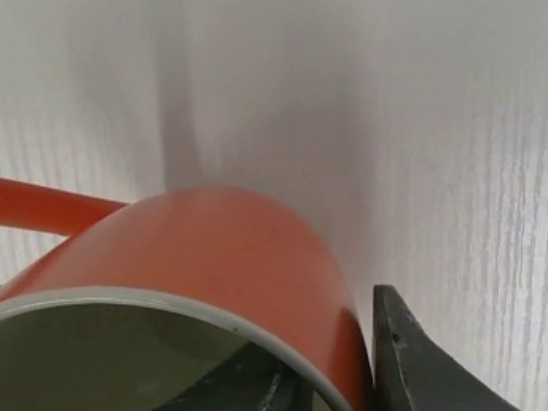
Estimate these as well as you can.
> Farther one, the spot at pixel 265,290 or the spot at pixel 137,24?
the spot at pixel 137,24
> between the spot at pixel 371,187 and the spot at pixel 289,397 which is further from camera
the spot at pixel 371,187
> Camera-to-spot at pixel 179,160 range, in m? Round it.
~0.19 metres
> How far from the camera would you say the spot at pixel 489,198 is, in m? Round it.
~0.18 metres
